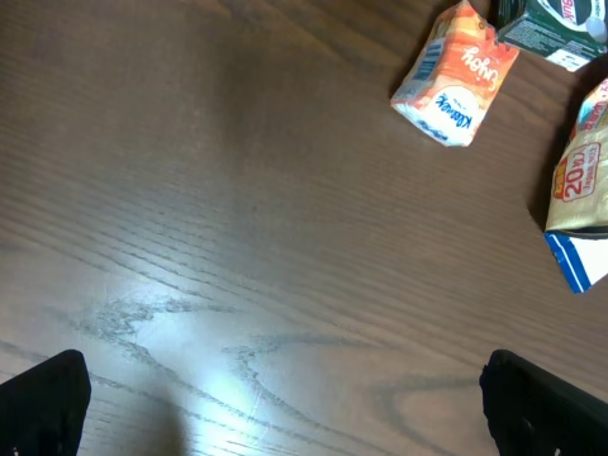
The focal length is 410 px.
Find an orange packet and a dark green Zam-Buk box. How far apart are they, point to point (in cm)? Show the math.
Orange packet: pixel (443, 96), depth ≈ 24.5 cm
Dark green Zam-Buk box: pixel (555, 29), depth ≈ 23.7 cm
Gap in the image plane ≈ 7.3 cm
Depth gap = 24.5 - 23.7 = 0.8 cm
Distance = √(gap in the image plane² + depth gap²) = √(7.3² + 0.8²) = 7.3 cm
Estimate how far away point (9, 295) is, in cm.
26.7
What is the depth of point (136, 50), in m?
0.254
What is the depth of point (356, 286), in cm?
29.5
